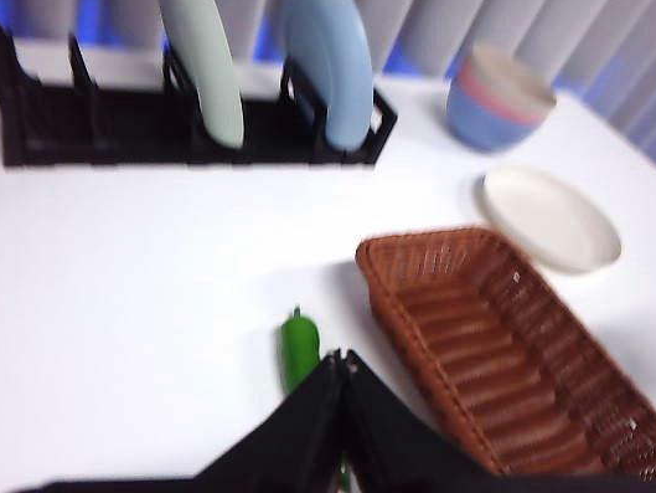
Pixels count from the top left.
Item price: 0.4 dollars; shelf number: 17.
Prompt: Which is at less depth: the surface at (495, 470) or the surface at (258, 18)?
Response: surface at (495, 470)

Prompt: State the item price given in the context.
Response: The item price is 0.4 dollars.

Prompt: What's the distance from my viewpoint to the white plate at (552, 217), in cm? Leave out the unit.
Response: 75.4

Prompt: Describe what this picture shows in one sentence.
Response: A black gripper reaches over a white table with a green pepper-like object, a brown woven basket, dishes in a black rack, a cream plate and some stacked bowls.

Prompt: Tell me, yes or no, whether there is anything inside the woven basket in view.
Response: No, the visible part of the basket is empty.

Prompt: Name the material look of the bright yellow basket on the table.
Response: The basket is brown, with a woven look.

